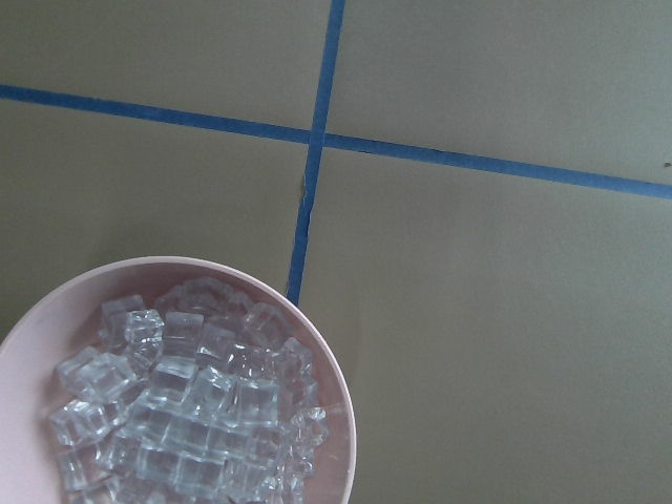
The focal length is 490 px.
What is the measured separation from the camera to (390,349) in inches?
14.00

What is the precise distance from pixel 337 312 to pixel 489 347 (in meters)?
0.115

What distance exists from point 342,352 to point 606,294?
200mm

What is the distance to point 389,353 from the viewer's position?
0.355 m

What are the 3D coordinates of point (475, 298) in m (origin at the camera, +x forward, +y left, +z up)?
(0.358, -0.102, -0.036)

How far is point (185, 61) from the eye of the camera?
1.166 ft

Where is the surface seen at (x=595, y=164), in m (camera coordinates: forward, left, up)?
(0.362, -0.193, 0.064)

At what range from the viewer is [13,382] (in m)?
0.267

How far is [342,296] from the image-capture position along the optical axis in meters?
0.355

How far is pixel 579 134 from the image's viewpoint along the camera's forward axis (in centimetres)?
36.1

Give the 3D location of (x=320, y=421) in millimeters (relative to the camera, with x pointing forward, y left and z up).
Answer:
(308, 10, -109)

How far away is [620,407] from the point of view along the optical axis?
14.16 inches

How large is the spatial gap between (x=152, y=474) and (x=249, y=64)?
282 millimetres

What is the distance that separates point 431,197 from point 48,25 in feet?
1.009

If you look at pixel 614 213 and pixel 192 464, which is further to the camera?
pixel 614 213

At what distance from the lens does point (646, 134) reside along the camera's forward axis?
0.363 m

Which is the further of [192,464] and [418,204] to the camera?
[418,204]

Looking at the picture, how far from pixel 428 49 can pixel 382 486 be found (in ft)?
1.059

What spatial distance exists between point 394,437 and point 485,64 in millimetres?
283

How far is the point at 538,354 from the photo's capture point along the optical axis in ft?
1.177
